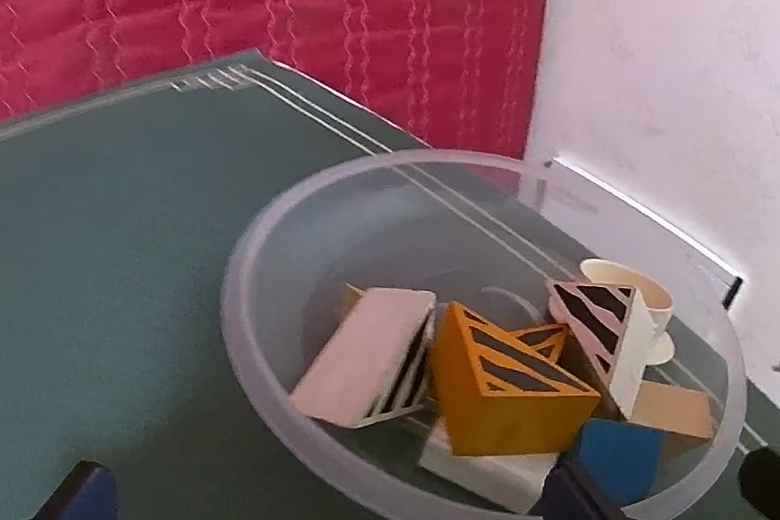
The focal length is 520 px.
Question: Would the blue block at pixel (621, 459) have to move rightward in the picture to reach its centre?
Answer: No.

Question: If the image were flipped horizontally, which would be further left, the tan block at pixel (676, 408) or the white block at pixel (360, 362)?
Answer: The tan block.

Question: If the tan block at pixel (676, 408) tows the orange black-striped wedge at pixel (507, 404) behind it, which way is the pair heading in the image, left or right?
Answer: Right.

